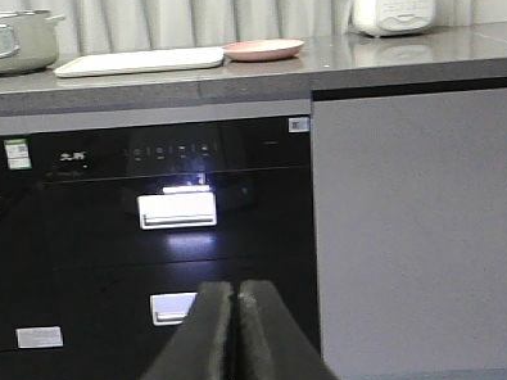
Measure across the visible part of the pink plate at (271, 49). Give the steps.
Actual size ≈ 17.2 cm
Opposite edges: (225, 53), (300, 47)
Size in the image = √((300 − 225)² + (53 − 47)²) = 75 px
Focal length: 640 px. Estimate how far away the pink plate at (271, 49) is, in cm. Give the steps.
Depth = focal length × actual size / size in the image = 640 × 17.2 / 75 = 146.8 cm
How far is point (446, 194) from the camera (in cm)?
134.4
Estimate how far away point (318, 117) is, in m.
1.298
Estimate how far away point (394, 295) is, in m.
1.426
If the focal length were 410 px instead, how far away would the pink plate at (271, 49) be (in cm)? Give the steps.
Depth = focal length × actual size / size in the image = 410 × 17.2 / 75 = 94.0 cm
